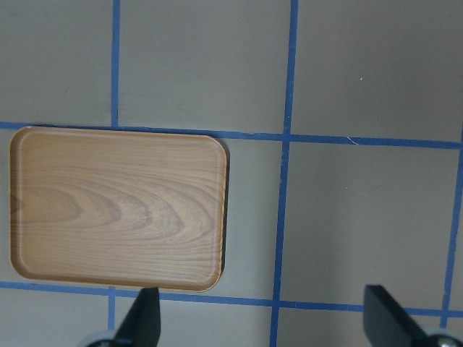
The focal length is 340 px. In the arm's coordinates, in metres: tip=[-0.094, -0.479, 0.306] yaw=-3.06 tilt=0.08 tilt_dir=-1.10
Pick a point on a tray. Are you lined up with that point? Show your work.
Tray: at (113, 207)
Where the gripper would land: (251, 206)
Offset right in the picture ≈ -0.200 m
Offset up in the picture ≈ 0.000 m
Picture right, in the arm's axes = (cos(yaw), sin(yaw)) = (cos(-3.06), sin(-3.06)) = (-0.997, -0.082)
Picture up, in the arm's axes = (-sin(yaw), cos(yaw)) = (0.082, -0.997)
Move = offset right × picture right + offset up × picture up = -0.200 × (-0.997, -0.082) + 0.000 × (0.082, -0.997) = (0.199, 0.016) m
Target = tip + move = (-0.094, -0.479) + (0.199, 0.016) = (0.105, -0.463) m
Length of the move = √(0.199² + 0.016²) = 0.200 m
Lined up (within 0.02 m)? 0.200 ≥ 0.02, so no
